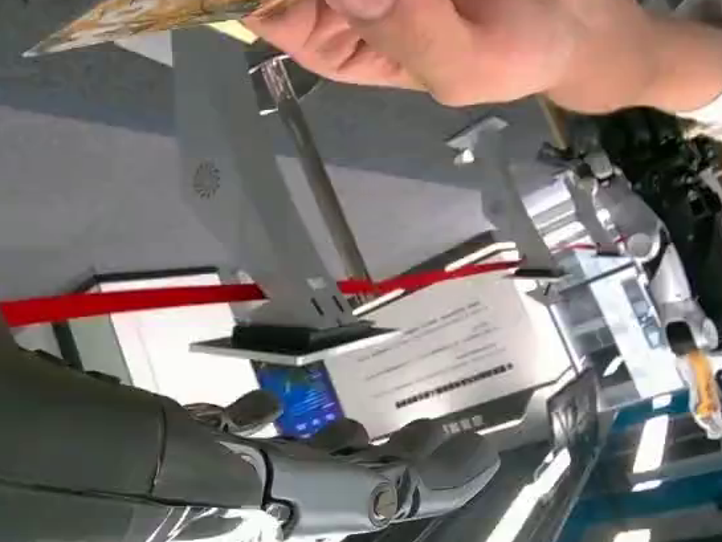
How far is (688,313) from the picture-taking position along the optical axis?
1.59 meters

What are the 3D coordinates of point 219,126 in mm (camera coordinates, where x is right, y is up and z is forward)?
(-352, 357, 1422)

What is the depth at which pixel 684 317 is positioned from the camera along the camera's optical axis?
1587mm

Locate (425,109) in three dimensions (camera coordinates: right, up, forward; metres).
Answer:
(0.335, 0.840, 3.020)

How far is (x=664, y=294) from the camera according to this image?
161.4 centimetres

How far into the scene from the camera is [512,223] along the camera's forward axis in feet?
11.15

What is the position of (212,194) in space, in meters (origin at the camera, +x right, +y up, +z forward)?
(-0.374, 0.193, 1.440)

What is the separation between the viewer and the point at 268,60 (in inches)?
80.68

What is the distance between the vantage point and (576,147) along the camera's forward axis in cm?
177.8

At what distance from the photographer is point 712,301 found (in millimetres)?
1647

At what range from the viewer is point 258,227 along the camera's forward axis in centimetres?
138.1

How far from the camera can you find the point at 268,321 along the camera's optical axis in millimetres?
1388
